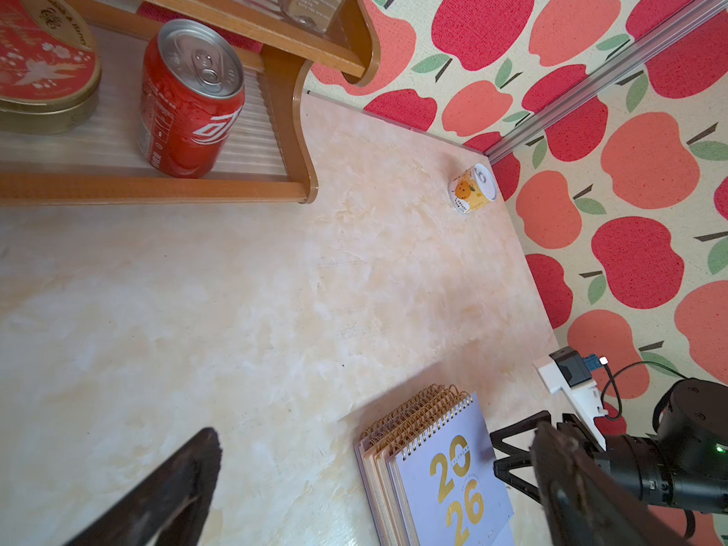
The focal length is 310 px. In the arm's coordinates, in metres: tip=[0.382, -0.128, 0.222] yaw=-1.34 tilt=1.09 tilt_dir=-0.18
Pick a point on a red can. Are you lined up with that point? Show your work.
Red can: at (191, 76)
Going straight down, the gripper lands at: (210, 437)
Error right in the image ≈ -0.083 m
Error up in the image ≈ 0.200 m
Image right, in the arm's axes = (cos(yaw), sin(yaw)) = (cos(-1.34), sin(-1.34)) = (0.229, -0.973)
Image up, in the arm's axes = (-sin(yaw), cos(yaw)) = (0.973, 0.229)
Move = error right · image right + error up · image up = -0.083 · (0.229, -0.973) + 0.200 · (0.973, 0.229) = (0.176, 0.127) m
Goal = tip + move = (0.382, -0.128) + (0.176, 0.127) = (0.558, -0.001) m
Distance to move = √(0.176² + 0.127²) = 0.217 m
Lined up (within 0.02 m)? 0.217 ≥ 0.02, so no
